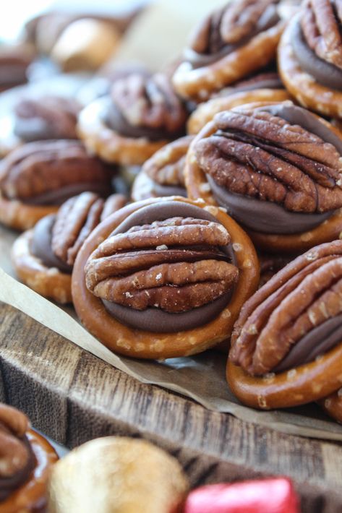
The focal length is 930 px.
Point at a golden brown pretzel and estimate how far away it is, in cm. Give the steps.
Pixel: (147, 338)
Edge pixels: (77, 313), (258, 276)
Apparent size = √((258 − 77)² + (313 − 276)²) = 185 px
True size ≈ 3.9 cm
Depth = focal length × true size ÷ apparent size = 930 × 3.9 ÷ 185 = 19.6 cm
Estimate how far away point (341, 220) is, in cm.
19.6
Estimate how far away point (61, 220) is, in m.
0.230
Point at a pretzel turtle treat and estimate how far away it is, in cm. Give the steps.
Pixel: (164, 277)
Edge pixels: (74, 303), (254, 253)
Apparent size = √((254 − 74)² + (303 − 253)²) = 187 px
True size ≈ 3.9 cm
Depth = focal length × true size ÷ apparent size = 930 × 3.9 ÷ 187 = 19.4 cm
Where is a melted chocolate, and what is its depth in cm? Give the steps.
Pixel: (155, 313)
Edge pixels: (167, 332), (170, 201)
Apparent size = √((170 − 167)² + (332 − 201)²) = 131 px
True size ≈ 2.7 cm
Depth = focal length × true size ÷ apparent size = 930 × 2.7 ÷ 131 = 19.2 cm
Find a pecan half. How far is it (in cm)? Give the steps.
Pixel: (163, 265)
Edge pixels: (85, 274), (233, 265)
Apparent size = √((233 − 85)² + (274 − 265)²) = 148 px
True size ≈ 3.0 cm
Depth = focal length × true size ÷ apparent size = 930 × 3.0 ÷ 148 = 18.9 cm
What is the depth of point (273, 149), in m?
0.197
